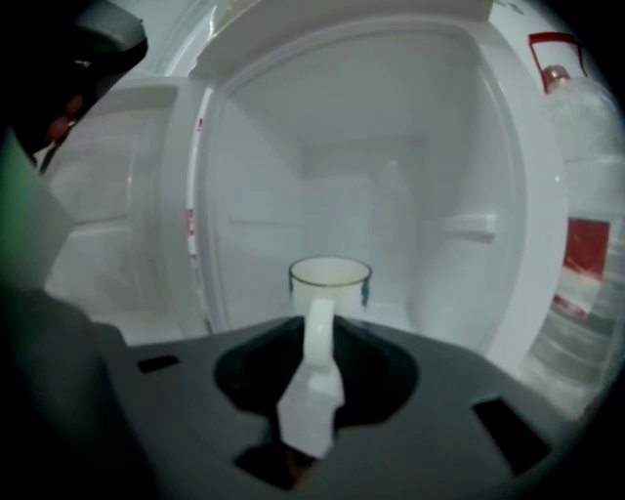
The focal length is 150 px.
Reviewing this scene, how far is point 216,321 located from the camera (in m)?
0.148

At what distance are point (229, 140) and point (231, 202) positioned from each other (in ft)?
0.238

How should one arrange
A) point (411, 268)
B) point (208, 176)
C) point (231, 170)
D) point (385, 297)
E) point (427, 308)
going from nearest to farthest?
1. point (208, 176)
2. point (231, 170)
3. point (427, 308)
4. point (411, 268)
5. point (385, 297)

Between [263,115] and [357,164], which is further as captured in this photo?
[357,164]

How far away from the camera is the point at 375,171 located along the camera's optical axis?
20.3cm

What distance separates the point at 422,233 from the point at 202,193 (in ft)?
0.915

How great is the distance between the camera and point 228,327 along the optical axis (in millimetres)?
151

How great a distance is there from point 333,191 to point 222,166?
16.7 centimetres

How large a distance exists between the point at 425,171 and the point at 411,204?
54 millimetres

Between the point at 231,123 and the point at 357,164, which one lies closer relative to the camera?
the point at 231,123

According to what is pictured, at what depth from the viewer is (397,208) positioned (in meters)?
0.199

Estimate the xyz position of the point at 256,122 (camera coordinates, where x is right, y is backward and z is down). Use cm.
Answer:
(-7.8, -15.2, -16.3)

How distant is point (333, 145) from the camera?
221mm

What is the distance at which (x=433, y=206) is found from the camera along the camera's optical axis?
0.162 meters

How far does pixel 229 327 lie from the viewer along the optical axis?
0.500 feet

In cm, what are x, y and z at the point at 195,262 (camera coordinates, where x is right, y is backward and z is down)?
(-13.5, -13.9, 1.8)

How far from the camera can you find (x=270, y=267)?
0.208 meters
